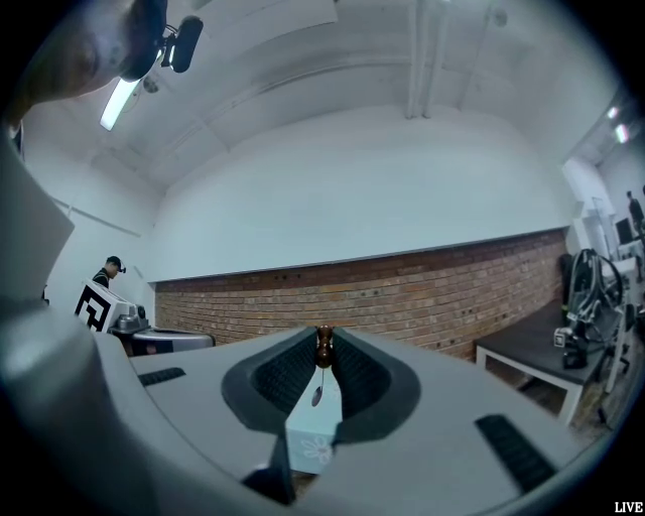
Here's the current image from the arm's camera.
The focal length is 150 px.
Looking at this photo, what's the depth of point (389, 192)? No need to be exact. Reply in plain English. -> It's about 94 centimeters away.
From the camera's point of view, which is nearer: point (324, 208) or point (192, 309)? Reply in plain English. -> Point (324, 208) is the nearer one.
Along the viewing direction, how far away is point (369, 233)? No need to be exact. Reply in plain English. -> Roughly 91 centimeters from the viewpoint.
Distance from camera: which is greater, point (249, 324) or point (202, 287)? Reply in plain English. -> Point (202, 287) is the more distant one.
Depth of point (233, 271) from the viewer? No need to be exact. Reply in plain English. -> Point (233, 271) sits about 109 centimeters away.
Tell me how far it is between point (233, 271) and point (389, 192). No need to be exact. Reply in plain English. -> Around 129 centimeters, point to point.
